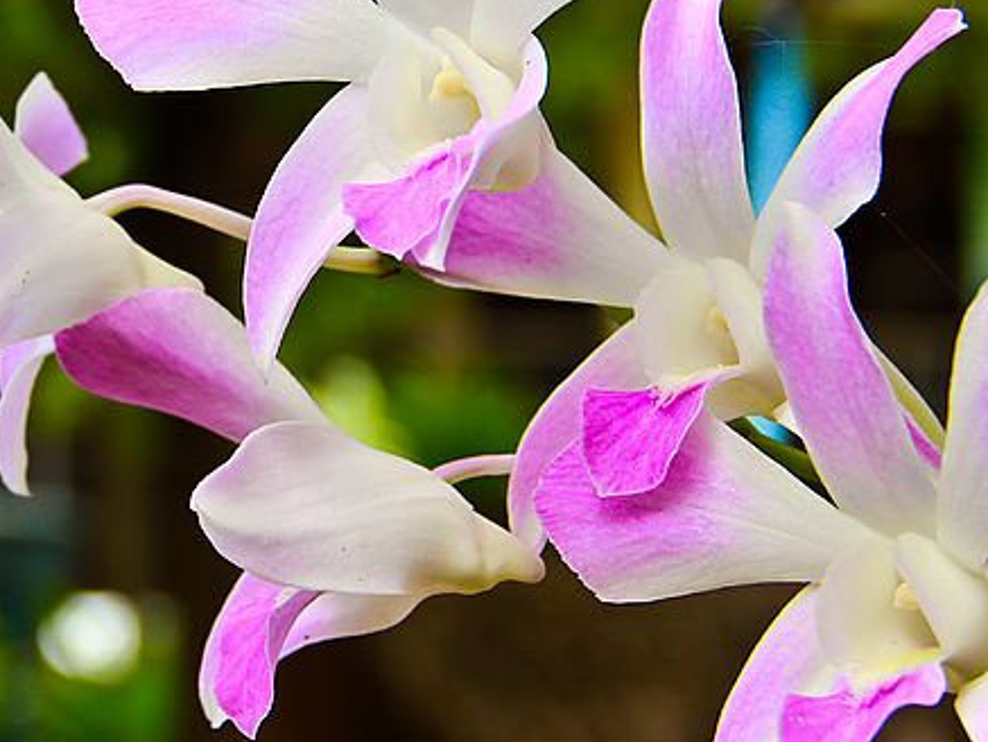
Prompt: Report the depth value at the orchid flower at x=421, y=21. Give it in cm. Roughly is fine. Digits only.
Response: 28

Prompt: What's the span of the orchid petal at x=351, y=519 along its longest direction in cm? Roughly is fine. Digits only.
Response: 3

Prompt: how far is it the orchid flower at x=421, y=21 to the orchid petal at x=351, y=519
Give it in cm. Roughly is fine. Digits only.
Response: 4

